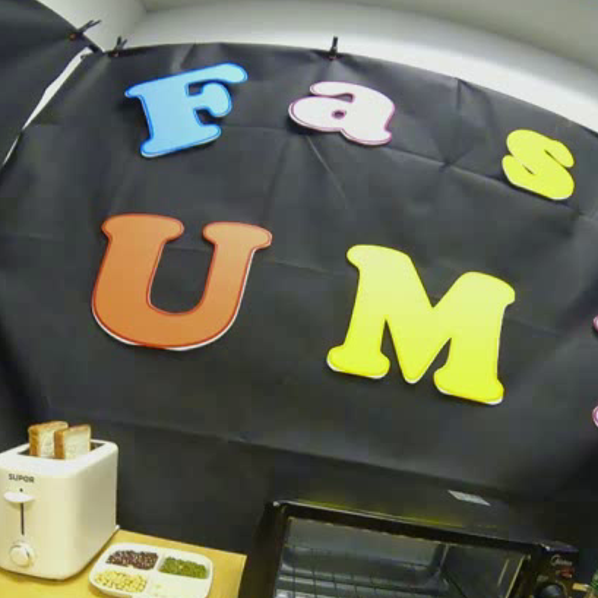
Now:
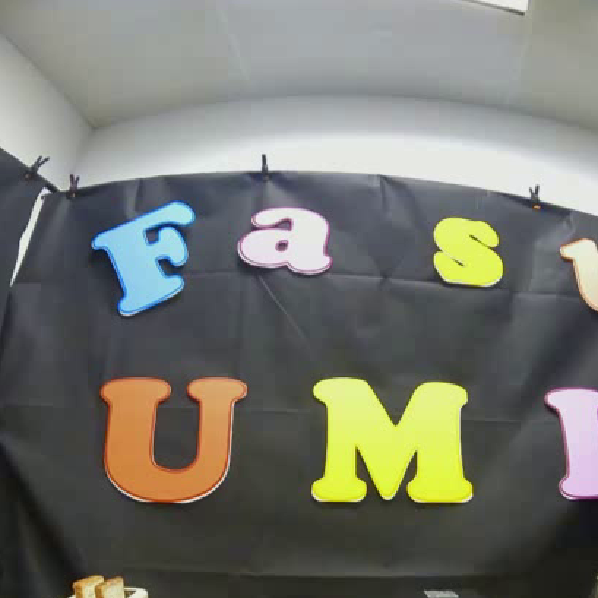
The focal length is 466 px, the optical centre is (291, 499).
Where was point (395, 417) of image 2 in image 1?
[434, 298]
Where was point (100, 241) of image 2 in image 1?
[135, 91]
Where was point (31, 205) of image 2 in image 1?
[68, 61]
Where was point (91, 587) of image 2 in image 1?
[50, 433]
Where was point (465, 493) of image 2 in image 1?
[495, 395]
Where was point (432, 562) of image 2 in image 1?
[448, 462]
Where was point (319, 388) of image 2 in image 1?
[354, 252]
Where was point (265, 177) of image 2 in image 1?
[332, 57]
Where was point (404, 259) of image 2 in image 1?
[470, 153]
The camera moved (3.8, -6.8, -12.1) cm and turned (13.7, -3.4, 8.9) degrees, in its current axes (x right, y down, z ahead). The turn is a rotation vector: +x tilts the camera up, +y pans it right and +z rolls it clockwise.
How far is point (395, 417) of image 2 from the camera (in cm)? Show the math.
Match in image 1: (434, 298)
Lens distortion: too large to triangulate
Depth by eye ≈ 92.9 cm
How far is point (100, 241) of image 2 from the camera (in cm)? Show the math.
Match in image 1: (135, 91)
Lens distortion: too large to triangulate
Depth by eye ≈ 90.9 cm
